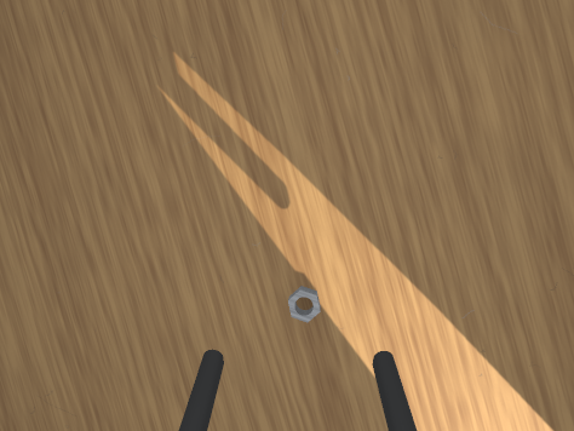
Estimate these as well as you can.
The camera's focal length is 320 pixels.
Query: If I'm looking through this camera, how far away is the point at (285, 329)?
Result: 18.3 cm.
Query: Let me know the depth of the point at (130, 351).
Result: 19.5 cm.
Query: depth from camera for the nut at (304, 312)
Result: 17.7 cm.
